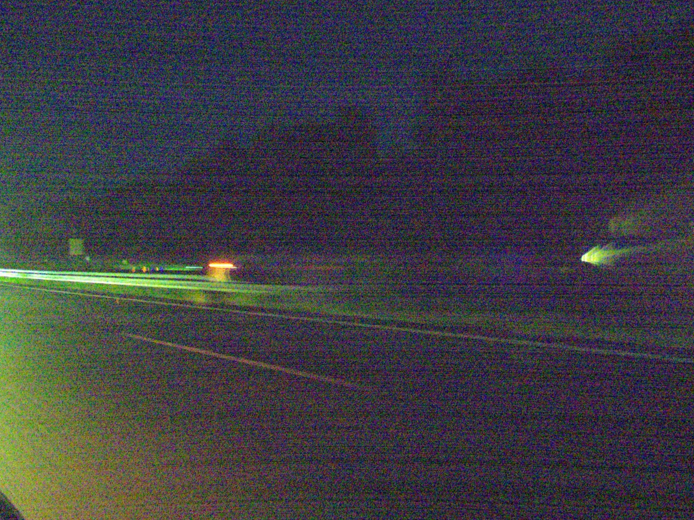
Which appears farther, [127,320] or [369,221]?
[369,221]

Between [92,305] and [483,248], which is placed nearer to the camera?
[92,305]

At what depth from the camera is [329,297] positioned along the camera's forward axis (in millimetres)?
13356

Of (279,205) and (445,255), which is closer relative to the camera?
(445,255)

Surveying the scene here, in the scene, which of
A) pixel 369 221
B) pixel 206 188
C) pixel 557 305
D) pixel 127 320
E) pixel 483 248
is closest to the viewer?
pixel 557 305

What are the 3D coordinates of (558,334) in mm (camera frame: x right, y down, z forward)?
(4103, 1415, 9071)

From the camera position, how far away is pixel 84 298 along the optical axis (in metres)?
21.4

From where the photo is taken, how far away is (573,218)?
30.8 metres

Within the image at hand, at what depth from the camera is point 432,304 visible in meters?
11.1

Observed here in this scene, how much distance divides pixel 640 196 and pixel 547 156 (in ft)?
21.8

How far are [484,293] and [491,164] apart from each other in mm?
29606

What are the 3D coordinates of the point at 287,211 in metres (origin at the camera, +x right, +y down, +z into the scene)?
(-6.84, -5.51, 54.36)

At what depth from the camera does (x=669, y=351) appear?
7.21 meters

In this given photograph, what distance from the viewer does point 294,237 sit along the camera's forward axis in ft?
162

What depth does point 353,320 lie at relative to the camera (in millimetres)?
11596

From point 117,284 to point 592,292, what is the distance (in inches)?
815

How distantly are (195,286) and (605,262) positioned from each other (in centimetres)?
2367

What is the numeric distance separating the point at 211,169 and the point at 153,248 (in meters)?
20.8

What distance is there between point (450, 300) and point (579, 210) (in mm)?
23666

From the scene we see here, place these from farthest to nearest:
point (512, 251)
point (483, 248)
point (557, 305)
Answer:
point (483, 248) > point (512, 251) > point (557, 305)

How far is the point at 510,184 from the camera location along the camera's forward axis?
34.9 metres

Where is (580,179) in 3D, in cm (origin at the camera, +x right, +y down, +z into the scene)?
(1551, -520, 3087)

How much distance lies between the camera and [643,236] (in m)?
28.3
